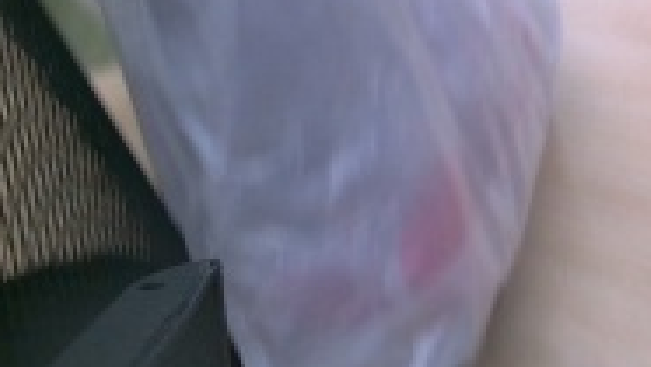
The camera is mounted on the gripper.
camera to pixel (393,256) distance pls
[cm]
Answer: 17.9 cm
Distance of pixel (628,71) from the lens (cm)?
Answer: 29.8 cm
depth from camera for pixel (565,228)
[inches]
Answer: 10.0 in
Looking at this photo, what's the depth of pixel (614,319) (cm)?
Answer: 22.5 cm
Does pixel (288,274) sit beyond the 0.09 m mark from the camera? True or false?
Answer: true
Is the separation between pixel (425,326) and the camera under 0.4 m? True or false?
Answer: true
